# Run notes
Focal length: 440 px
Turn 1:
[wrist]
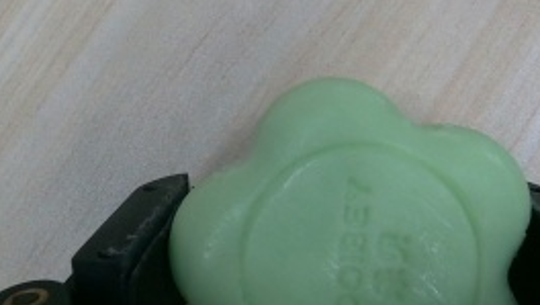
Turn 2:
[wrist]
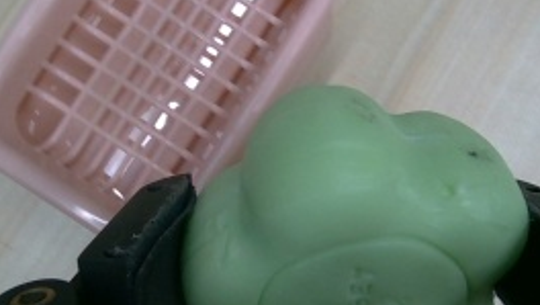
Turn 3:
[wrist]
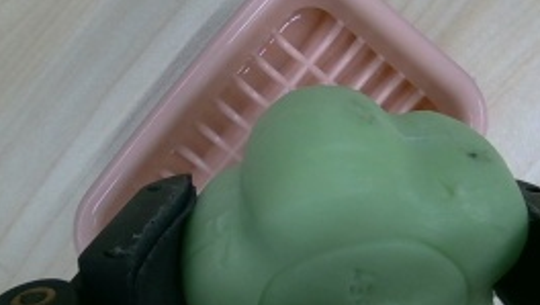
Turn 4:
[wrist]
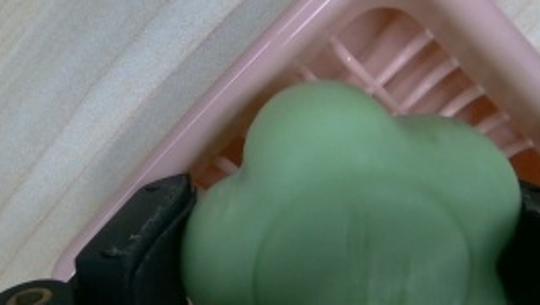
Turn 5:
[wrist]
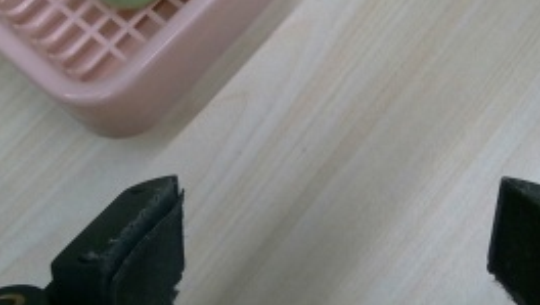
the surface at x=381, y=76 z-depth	18.2 cm.
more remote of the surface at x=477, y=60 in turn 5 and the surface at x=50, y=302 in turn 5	The surface at x=477, y=60 in turn 5.
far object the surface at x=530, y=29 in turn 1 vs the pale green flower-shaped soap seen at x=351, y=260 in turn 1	The surface at x=530, y=29 in turn 1.
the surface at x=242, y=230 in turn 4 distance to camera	7.0 cm.
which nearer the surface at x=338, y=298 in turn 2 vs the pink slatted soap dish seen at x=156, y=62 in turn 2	The surface at x=338, y=298 in turn 2.
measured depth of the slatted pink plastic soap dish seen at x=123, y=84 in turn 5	14.7 cm.
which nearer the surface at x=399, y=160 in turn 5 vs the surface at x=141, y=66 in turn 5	The surface at x=141, y=66 in turn 5.
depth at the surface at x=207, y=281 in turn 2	7.5 cm.
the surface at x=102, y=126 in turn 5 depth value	16.5 cm.
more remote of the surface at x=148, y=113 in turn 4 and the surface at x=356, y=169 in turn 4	The surface at x=148, y=113 in turn 4.
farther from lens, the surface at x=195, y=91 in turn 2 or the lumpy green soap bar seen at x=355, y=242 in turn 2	The surface at x=195, y=91 in turn 2.
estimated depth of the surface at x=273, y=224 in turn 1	6.1 cm.
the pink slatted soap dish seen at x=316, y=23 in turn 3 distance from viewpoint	14.9 cm.
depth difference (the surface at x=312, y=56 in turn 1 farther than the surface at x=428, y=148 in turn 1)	4.9 cm.
